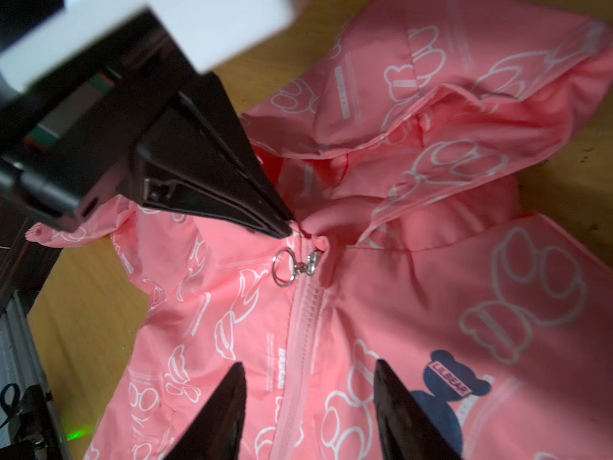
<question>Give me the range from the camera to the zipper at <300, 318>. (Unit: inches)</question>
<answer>6.2in</answer>
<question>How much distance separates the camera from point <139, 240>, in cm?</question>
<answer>29.6cm</answer>
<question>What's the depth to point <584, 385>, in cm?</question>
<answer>12.4cm</answer>
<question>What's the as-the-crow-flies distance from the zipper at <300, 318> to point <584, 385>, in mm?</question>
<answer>138mm</answer>
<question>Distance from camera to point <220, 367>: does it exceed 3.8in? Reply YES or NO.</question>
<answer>YES</answer>
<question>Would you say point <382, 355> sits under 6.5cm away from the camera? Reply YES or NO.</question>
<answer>NO</answer>
